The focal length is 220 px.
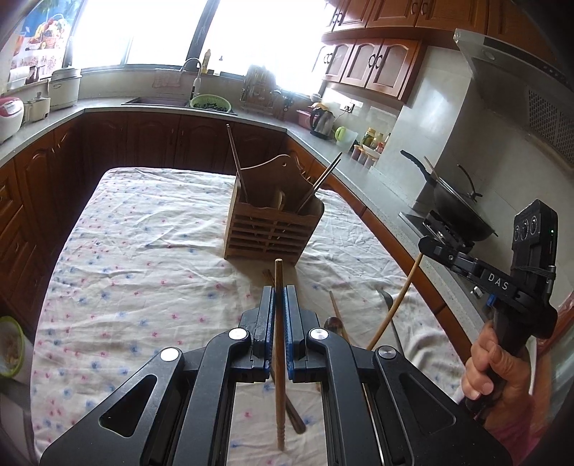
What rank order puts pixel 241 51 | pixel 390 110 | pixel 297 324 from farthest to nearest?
pixel 241 51
pixel 390 110
pixel 297 324

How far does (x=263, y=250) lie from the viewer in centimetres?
39.2

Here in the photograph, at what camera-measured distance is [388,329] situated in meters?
0.359

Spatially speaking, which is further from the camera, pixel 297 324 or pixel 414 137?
pixel 414 137

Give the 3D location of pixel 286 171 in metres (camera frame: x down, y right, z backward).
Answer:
(-0.109, 0.018, -0.370)

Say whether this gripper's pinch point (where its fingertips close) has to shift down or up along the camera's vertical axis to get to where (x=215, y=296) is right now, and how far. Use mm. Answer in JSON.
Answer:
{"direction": "down", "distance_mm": 57}

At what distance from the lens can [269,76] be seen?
4.745 ft

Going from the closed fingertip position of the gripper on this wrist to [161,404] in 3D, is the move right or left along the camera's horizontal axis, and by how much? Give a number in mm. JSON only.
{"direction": "left", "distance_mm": 30}

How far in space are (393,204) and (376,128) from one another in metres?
0.828

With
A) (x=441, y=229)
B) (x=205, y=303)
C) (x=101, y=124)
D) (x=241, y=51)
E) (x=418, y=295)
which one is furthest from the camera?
(x=241, y=51)

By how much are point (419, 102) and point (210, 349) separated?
4.083ft

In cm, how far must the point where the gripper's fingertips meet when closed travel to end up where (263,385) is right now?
18.4

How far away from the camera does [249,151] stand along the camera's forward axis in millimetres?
1417

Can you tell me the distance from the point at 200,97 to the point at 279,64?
882mm

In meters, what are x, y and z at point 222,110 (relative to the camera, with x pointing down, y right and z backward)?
(-0.907, -0.388, -1.391)

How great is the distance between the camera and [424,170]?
2.299 feet

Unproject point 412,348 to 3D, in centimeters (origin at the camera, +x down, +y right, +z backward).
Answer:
(22.0, 26.4, -33.1)

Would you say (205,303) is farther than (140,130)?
No

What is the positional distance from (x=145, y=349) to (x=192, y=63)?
6.409ft

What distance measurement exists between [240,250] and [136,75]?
1.892 metres

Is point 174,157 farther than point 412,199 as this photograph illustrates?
Yes

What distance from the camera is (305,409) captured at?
8.47 inches

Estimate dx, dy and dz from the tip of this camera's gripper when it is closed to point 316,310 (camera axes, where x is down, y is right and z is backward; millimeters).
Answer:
(93, 69, -225)

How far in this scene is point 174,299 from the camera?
287 mm

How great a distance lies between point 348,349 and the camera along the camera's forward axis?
66mm

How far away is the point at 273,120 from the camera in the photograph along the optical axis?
148.2cm

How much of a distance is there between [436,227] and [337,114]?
1467mm
